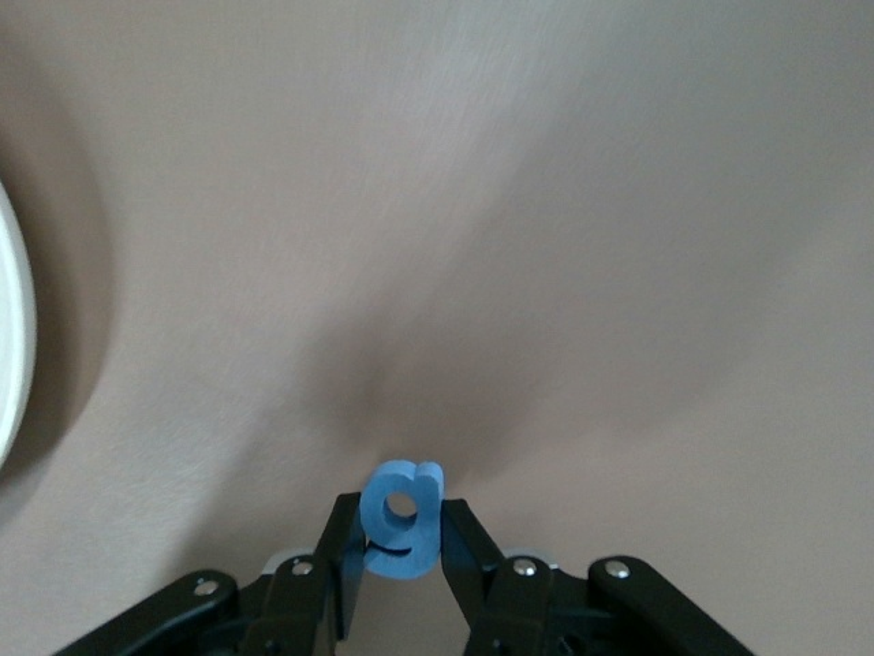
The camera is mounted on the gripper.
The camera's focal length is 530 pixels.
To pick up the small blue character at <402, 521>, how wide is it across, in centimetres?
2.3 centimetres
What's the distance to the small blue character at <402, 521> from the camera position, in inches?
6.0 inches
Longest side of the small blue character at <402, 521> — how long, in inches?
1.4 inches
